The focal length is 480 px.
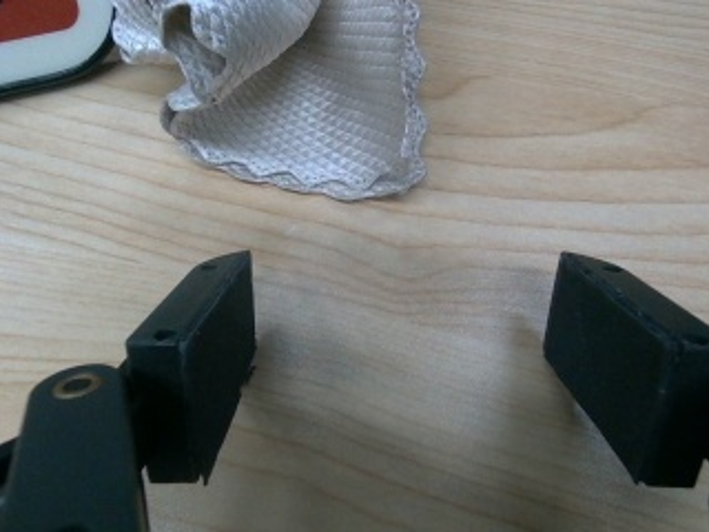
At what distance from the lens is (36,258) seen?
0.390ft

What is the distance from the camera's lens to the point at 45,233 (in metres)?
0.122

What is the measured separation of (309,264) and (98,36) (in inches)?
4.02

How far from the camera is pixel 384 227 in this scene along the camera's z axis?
0.122m

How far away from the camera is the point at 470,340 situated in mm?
107

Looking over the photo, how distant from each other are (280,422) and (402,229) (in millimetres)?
55

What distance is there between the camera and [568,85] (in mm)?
147

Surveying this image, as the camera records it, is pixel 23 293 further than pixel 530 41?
No

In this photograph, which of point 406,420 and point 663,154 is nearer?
point 406,420

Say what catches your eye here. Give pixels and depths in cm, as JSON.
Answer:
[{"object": "crumpled beige cloth", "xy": [313, 94], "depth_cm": 12.8}, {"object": "desk", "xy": [594, 134], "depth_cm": 13.7}]

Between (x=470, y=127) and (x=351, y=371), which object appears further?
(x=470, y=127)

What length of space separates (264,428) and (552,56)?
14.1 cm

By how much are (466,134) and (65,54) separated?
0.123 metres

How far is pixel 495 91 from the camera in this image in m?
0.146

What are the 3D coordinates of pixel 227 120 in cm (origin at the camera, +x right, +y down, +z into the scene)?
(-3.4, -3.9, 12.9)

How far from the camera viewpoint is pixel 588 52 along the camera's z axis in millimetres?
154

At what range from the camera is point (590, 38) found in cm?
15.7

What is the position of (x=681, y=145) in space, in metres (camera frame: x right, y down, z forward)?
(0.092, -0.034, 0.134)
